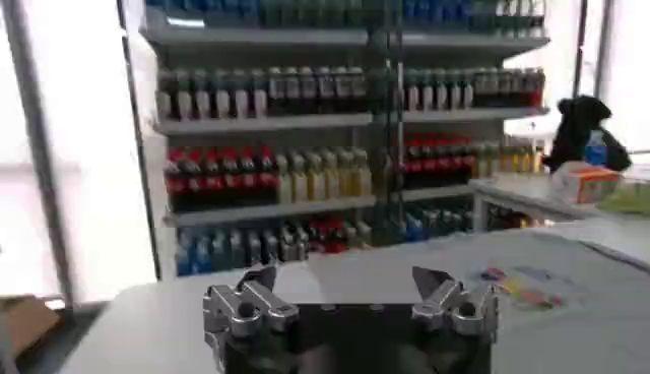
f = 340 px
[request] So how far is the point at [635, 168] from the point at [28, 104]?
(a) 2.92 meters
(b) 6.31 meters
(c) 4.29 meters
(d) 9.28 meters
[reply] (a) 2.92 meters
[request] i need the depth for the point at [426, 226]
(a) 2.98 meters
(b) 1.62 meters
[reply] (b) 1.62 meters
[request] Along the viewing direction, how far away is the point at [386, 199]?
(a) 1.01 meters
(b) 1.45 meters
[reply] (b) 1.45 meters
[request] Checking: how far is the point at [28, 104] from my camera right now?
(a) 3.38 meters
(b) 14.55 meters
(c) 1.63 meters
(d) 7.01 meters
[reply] (c) 1.63 meters
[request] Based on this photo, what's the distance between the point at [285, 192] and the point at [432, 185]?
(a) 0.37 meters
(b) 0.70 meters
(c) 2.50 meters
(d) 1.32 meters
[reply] (b) 0.70 meters
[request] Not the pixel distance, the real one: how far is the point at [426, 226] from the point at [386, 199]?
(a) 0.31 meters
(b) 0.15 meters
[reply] (a) 0.31 meters
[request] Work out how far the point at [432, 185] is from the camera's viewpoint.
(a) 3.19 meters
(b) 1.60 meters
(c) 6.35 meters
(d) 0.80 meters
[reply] (b) 1.60 meters
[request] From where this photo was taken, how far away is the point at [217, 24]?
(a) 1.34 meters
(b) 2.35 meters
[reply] (a) 1.34 meters
